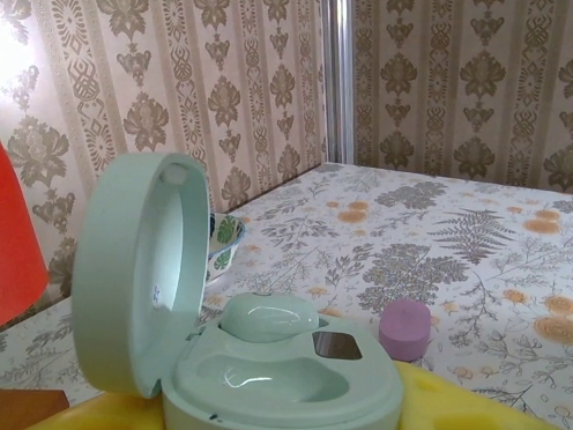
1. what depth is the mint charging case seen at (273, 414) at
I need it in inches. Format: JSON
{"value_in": 2.2}
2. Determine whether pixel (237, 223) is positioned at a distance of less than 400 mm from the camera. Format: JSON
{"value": false}
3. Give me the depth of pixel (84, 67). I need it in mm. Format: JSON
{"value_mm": 488}
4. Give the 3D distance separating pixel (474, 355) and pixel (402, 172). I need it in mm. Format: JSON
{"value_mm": 476}
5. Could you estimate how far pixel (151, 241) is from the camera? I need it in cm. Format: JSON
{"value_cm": 8.7}
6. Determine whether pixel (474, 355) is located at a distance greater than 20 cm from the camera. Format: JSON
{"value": true}
